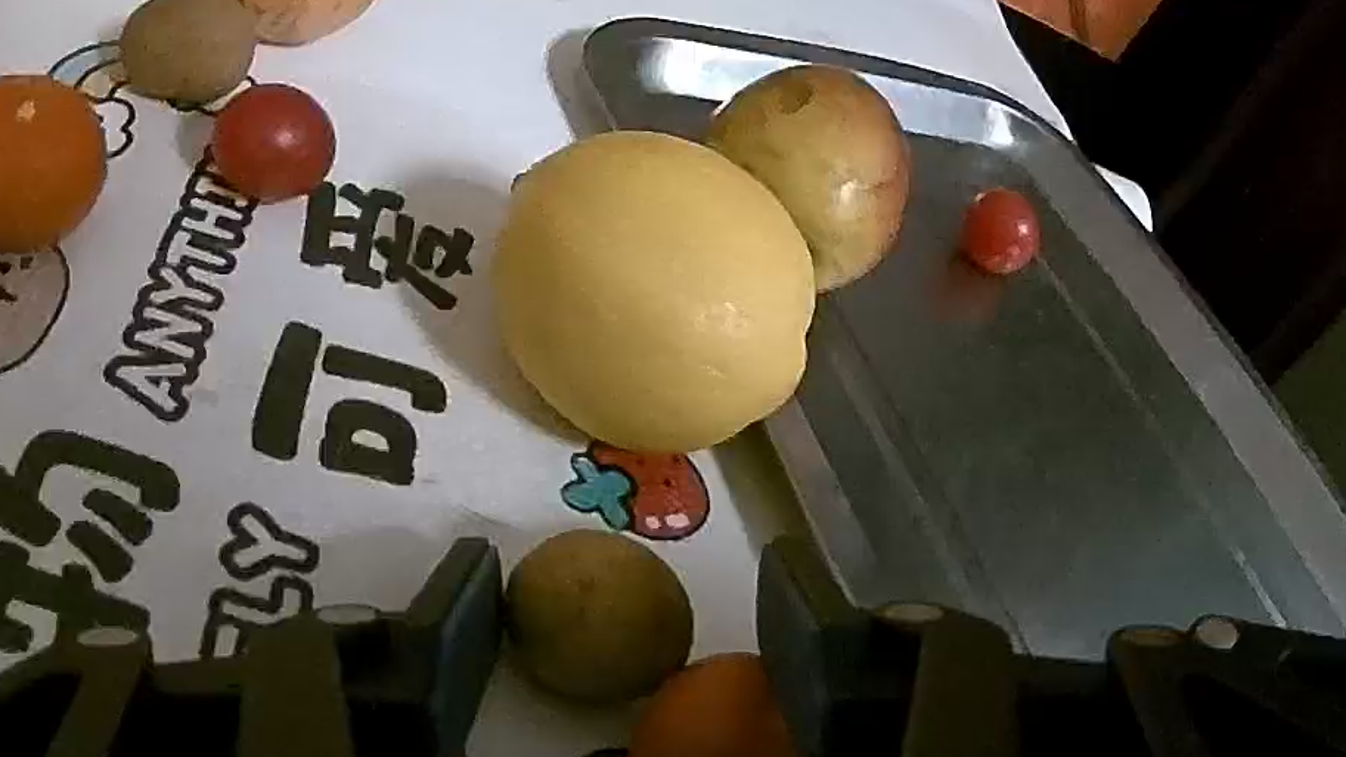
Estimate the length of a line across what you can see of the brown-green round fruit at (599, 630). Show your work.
True size ≈ 2.6 cm
Edge pixels: (599, 531), (599, 703)
Size in the image = 703 - 531 = 172 px
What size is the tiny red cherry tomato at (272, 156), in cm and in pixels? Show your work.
True size ≈ 2.3 cm
Edge pixels: (272, 84), (272, 201)
Size in the image = 201 - 84 = 117 px
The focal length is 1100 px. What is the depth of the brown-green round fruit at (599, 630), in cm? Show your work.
Depth = focal length * true size / size in the image = 1100 * 2.6 / 172 = 16.6 cm
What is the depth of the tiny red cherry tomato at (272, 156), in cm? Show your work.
Depth = focal length * true size / size in the image = 1100 * 2.3 / 117 = 21.6 cm
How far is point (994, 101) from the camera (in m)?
0.385
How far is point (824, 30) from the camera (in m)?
0.425
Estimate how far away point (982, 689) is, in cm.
8.7
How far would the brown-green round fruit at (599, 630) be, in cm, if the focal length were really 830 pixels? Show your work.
Depth = focal length * true size / size in the image = 830 * 2.6 / 172 = 12.5 cm
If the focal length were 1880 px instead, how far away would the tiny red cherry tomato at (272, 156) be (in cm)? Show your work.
Depth = focal length * true size / size in the image = 1880 * 2.3 / 117 = 37.0 cm
